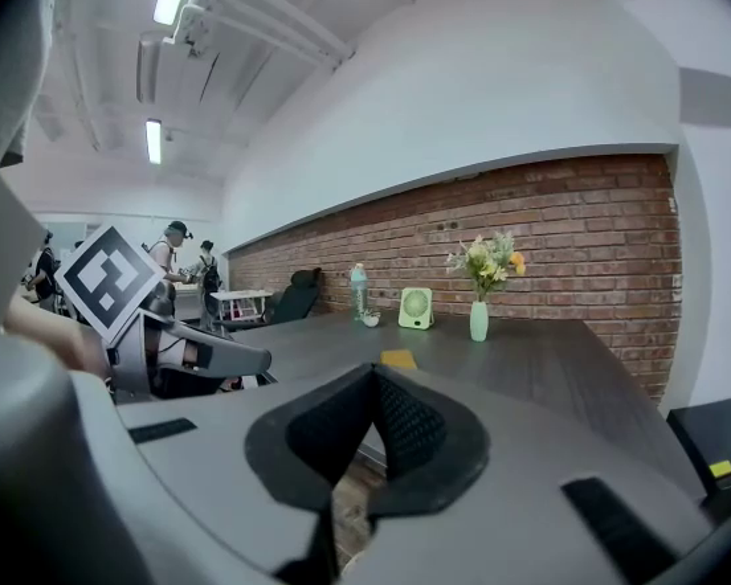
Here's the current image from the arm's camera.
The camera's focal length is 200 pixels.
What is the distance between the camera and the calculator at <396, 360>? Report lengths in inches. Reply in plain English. The calculator at <396, 360> appears at a camera distance of 19.2 in.
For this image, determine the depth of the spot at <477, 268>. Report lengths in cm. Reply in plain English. The spot at <477, 268> sits 52.2 cm from the camera.
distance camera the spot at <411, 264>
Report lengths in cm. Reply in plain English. Seen from the camera, the spot at <411, 264> lies at a depth of 106.9 cm.
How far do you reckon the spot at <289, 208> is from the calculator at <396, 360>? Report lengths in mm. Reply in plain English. The spot at <289, 208> and the calculator at <396, 360> are 1642 mm apart.
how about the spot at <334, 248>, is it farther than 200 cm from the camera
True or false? False
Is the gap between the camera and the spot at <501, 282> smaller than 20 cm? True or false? False
